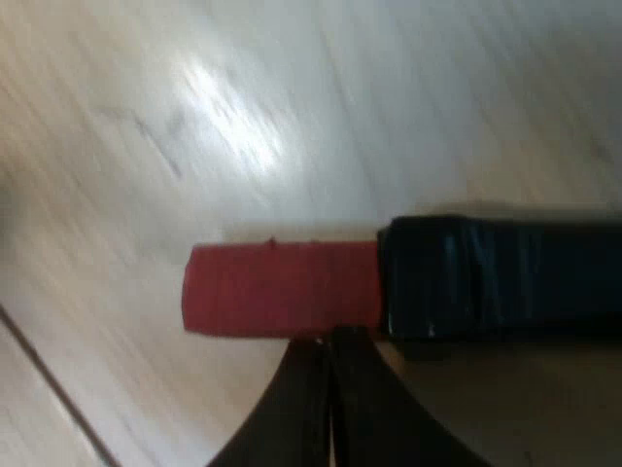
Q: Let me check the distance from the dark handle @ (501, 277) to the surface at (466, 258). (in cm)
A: Approximately 0.7 cm
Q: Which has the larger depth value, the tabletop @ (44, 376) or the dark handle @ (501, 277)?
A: The tabletop
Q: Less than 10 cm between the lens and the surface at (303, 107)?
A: No
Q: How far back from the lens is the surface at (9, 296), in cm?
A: Approximately 17.4 cm
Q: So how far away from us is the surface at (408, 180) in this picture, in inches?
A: Approximately 5.3 in
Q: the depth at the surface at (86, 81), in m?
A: Approximately 0.159 m
